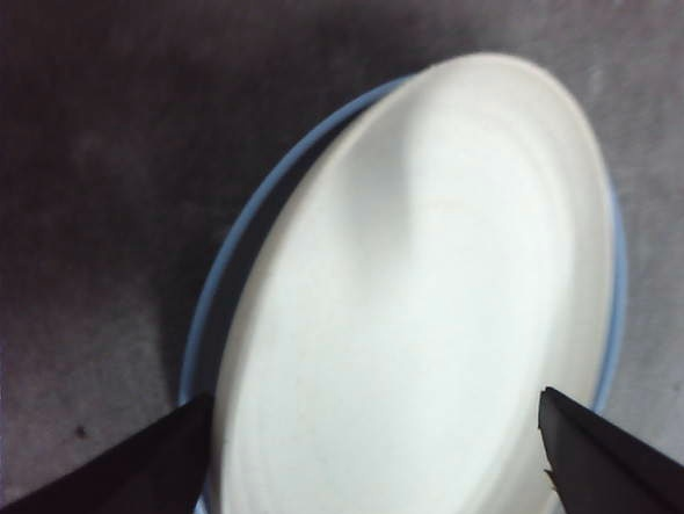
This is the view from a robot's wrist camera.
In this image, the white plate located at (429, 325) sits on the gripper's right.
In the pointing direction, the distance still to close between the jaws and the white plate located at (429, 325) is 73 mm.
